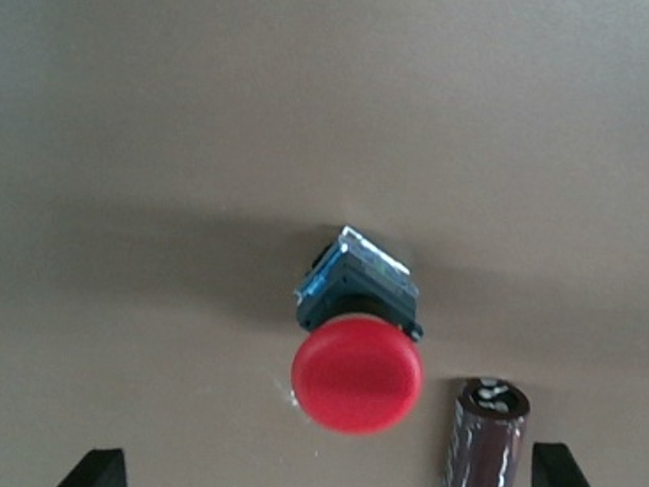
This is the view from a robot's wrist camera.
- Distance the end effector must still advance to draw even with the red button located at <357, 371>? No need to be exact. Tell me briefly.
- Still 32mm.
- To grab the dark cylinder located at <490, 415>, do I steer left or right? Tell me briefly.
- Easy: right.
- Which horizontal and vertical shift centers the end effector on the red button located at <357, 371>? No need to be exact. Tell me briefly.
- Move the gripper 5mm to the right and 12mm up.
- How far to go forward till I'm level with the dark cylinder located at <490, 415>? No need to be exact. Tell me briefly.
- 98mm more.
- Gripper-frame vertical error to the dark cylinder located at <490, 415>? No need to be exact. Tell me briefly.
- Move 29mm down.
